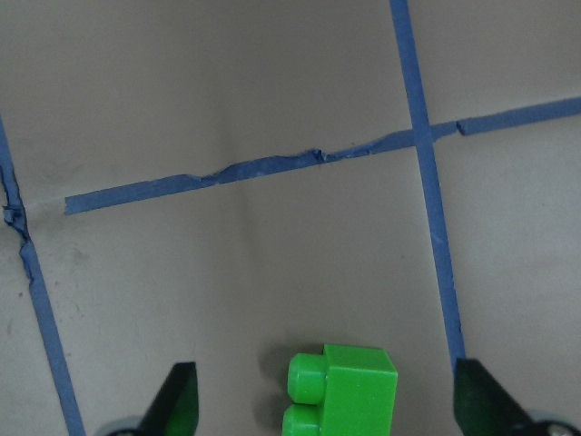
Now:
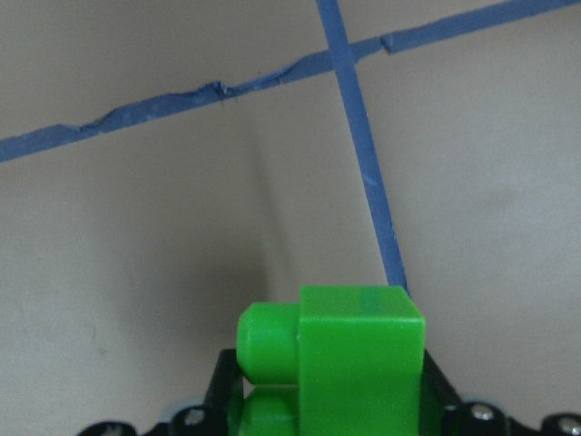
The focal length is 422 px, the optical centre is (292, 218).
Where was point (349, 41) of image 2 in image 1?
[430, 123]
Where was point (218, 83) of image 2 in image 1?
[319, 150]
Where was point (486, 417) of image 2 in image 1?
on the gripper
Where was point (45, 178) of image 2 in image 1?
[168, 217]
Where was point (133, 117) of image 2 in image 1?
[246, 173]
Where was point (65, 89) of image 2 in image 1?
[193, 146]
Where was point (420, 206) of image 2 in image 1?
[478, 263]
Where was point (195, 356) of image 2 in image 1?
[276, 375]
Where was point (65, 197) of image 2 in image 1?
[183, 234]
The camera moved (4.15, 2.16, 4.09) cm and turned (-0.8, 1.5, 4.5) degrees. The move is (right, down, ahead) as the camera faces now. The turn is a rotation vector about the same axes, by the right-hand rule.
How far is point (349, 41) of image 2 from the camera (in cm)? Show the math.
Match in image 1: (430, 123)
Lens distortion: small
Without the rotation = (430, 123) rotated by (0.8, -1.5, -4.5) degrees = (410, 108)
Disparity in y = 108 - 41 = 67 px
Pixels from centre = 108 - 218 = -110 px
Depth = (focal length · move down - pixels from centre · move ahead) / disparity = (422 · 2.16 - (-110) · 4.09) / 67 = (911.52 - (-449.9)) / 67 = 1361.42 / 67 = 20.3 cm
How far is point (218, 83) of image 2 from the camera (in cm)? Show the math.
Match in image 1: (319, 150)
Lens distortion: small
Without the rotation = (319, 150) rotated by (0.8, -1.5, -4.5) degrees = (302, 143)
Disparity in x = 302 - 218 = 84 px
Pixels from centre = 302 - 292 = 10 px
Depth = (focal length · move right - pixels from centre · move ahead) / disparity = (422 · 4.15 - 10 · 4.09) / 84 = (1751.3 - 40.9) / 84 = 1710.4 / 84 = 20.4 cm
